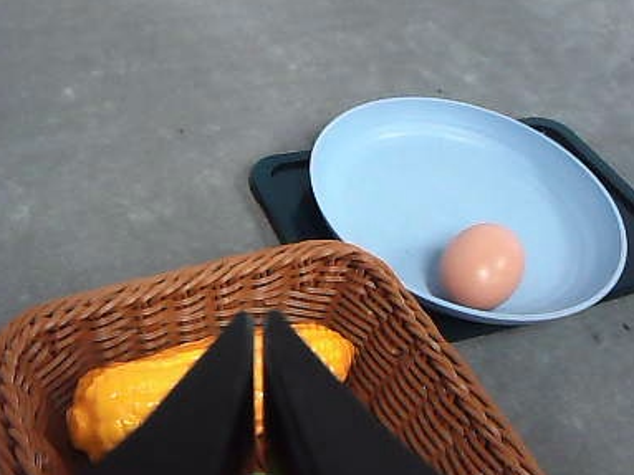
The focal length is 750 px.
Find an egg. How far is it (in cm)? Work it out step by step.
Pixel: (484, 259)
Edge pixels: (482, 224), (482, 308)
Size in the image = 308 - 224 = 84 px
Physical size: about 5.2 cm
Depth = focal length * physical size / size in the image = 750 * 5.2 / 84 = 46.4 cm
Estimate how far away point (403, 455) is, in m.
0.082
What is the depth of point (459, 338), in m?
0.433
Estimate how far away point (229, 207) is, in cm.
49.1
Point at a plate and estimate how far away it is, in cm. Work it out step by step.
Pixel: (406, 171)
Edge pixels: (345, 114), (596, 301)
Size in the image = sqrt((596 - 345)^2 + (301 - 114)^2) = 313 px
Physical size: about 20.5 cm
Depth = focal length * physical size / size in the image = 750 * 20.5 / 313 = 49.1 cm
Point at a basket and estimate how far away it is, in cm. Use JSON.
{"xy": [409, 378], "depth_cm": 35.4}
